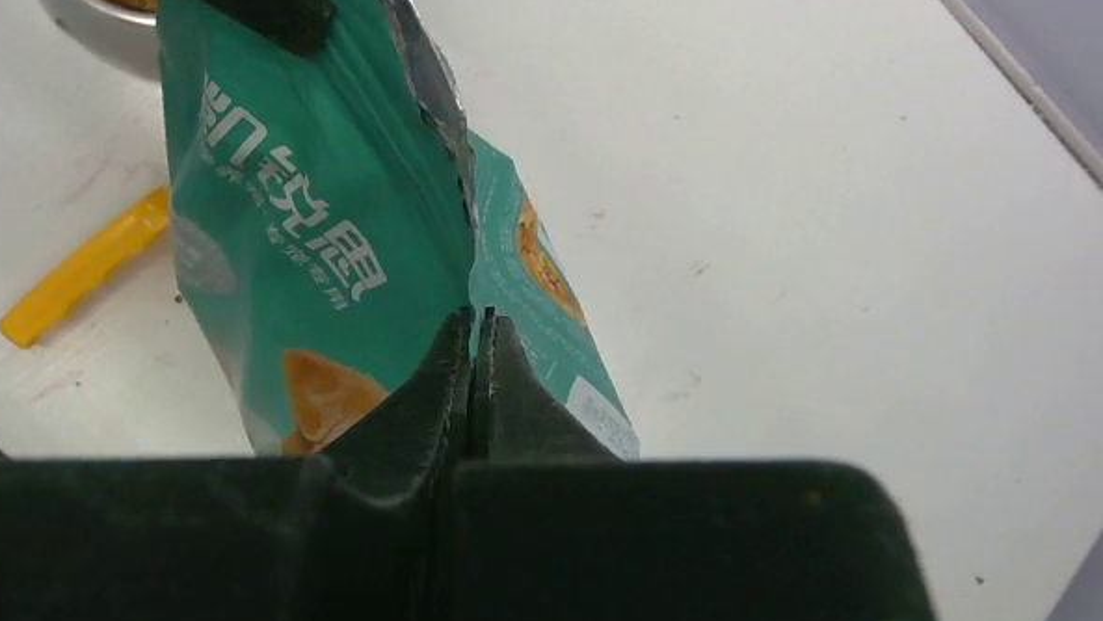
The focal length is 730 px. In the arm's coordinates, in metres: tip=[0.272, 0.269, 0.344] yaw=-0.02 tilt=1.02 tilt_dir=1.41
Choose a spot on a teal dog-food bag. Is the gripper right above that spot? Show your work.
Teal dog-food bag: at (345, 216)
Going straight down, the gripper lands at: (385, 333)
Offset right in the image ≈ -0.028 m
Offset up in the image ≈ 0.024 m
Image right, in the arm's axes = (cos(yaw), sin(yaw)) = (cos(-0.02), sin(-0.02)) = (1.000, -0.020)
Image up, in the arm's axes = (-sin(yaw), cos(yaw)) = (0.020, 1.000)
Move = offset right · image right + offset up · image up = -0.028 · (1.000, -0.020) + 0.024 · (0.020, 1.000) = (-0.028, 0.025) m
Target = tip + move = (0.272, 0.269) + (-0.028, 0.025) = (0.244, 0.294) m
Distance to move = √((-0.028)² + 0.025²) = 0.038 m
Lined up (within 0.02 m)? 0.038 ≥ 0.02, so no
